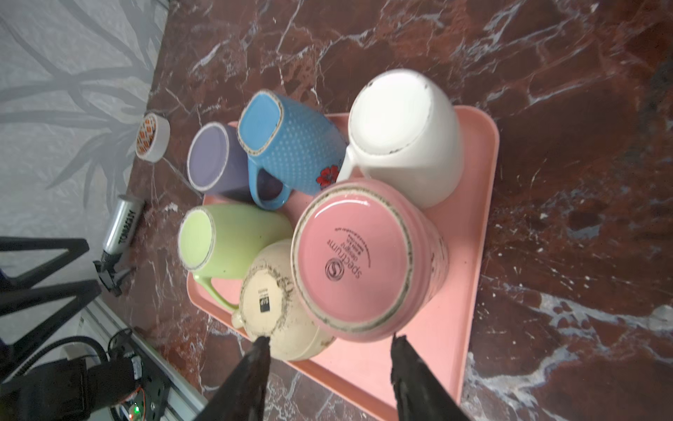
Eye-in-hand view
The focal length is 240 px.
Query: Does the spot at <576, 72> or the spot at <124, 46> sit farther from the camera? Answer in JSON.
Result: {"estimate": "spot at <124, 46>"}
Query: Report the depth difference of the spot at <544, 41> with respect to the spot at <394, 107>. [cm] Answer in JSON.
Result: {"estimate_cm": 5.5}
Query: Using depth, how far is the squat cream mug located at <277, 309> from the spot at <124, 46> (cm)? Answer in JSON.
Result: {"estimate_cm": 76.6}
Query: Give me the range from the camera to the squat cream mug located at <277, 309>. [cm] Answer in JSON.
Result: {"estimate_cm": 18.3}
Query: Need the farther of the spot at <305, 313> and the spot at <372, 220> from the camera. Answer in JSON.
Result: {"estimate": "spot at <305, 313>"}
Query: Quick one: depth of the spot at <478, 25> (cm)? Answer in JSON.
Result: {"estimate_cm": 22.5}
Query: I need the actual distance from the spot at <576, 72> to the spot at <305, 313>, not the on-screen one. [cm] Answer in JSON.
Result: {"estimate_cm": 27.5}
